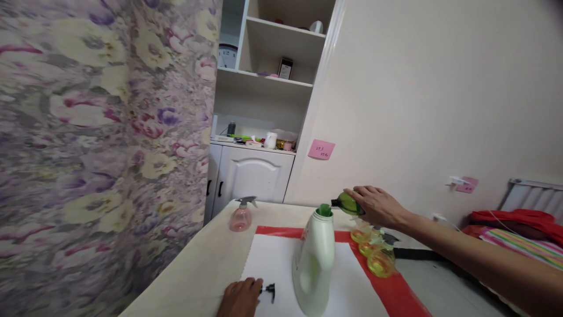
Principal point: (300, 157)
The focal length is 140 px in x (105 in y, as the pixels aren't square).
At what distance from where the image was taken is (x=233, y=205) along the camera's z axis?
0.770 m

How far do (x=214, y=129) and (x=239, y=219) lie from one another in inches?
25.17

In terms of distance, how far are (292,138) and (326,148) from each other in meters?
0.325

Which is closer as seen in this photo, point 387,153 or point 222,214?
point 222,214

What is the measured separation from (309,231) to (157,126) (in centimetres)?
59.3

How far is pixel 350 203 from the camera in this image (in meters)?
0.382

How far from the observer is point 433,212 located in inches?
45.33

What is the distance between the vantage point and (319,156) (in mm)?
867

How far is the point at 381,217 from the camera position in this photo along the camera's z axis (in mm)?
302

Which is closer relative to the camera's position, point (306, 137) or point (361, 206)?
point (361, 206)

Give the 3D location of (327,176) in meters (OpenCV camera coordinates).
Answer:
(0.177, 0.167, 0.935)

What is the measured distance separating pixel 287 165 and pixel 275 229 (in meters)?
0.426

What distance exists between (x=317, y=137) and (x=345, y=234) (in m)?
0.669

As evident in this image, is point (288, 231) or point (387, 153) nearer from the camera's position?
point (288, 231)

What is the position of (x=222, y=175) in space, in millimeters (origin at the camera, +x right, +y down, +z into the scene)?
(-464, 143, 857)

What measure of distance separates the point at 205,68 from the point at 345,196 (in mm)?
632

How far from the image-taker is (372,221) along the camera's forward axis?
0.322m

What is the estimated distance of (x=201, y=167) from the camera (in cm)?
49.9

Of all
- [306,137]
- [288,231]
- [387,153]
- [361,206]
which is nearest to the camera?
[361,206]

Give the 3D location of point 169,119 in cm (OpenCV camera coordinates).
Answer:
(-39.2, -14.8, 43.0)

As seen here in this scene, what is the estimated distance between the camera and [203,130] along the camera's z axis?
464 mm

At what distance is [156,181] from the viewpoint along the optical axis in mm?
457

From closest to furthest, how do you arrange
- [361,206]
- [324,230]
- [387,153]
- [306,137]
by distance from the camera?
1. [361,206]
2. [324,230]
3. [306,137]
4. [387,153]
